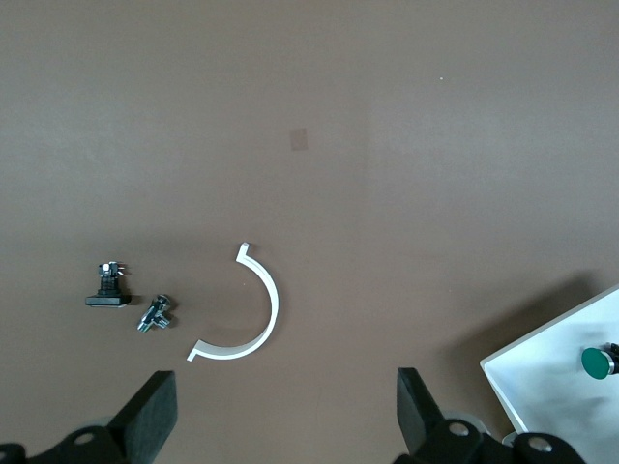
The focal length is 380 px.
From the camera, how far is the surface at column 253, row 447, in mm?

The surface at column 253, row 447 sits about 592 millimeters away.

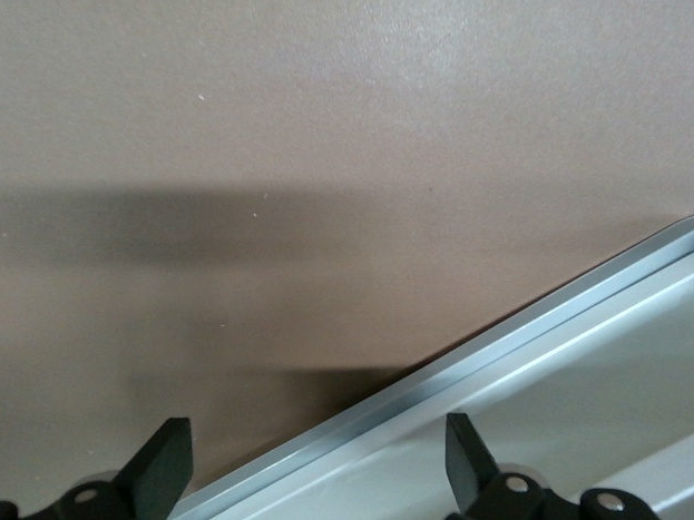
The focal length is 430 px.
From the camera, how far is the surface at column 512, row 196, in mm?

The surface at column 512, row 196 sits about 171 millimeters away.

